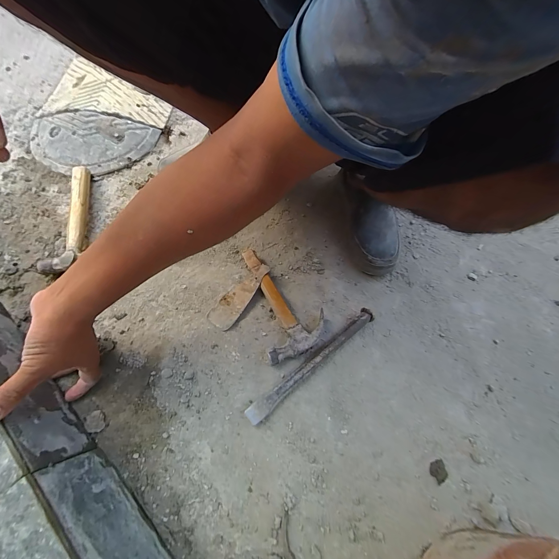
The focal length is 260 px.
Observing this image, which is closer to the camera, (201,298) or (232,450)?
(232,450)

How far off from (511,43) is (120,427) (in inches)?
18.35

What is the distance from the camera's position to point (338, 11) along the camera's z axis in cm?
12.8

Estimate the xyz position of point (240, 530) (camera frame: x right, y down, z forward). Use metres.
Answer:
(-0.044, 0.285, 0.292)

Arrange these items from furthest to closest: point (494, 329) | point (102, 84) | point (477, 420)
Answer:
point (102, 84) → point (494, 329) → point (477, 420)

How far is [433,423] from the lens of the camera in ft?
1.14

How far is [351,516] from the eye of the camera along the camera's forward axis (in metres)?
0.30

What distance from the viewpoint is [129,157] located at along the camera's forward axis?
1.993 feet

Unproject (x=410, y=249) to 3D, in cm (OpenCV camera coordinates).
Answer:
(27.1, -6.1, 52.9)

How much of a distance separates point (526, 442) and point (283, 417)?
0.33m

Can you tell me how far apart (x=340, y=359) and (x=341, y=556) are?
21.5 cm

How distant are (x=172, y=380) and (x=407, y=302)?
0.40m

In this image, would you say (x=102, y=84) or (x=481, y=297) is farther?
(x=102, y=84)

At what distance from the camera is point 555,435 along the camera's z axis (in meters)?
0.36

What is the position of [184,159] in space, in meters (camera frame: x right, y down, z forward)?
(-0.089, -0.112, 0.241)

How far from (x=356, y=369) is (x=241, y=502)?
21.5 cm

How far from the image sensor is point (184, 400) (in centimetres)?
34.3

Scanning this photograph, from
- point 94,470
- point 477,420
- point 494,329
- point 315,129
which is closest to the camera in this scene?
point 315,129

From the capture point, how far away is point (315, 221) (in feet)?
1.82

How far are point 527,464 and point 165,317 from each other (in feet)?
1.78

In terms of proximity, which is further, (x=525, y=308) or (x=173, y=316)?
(x=525, y=308)

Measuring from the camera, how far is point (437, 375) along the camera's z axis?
1.250 feet

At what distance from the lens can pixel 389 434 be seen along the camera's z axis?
341mm
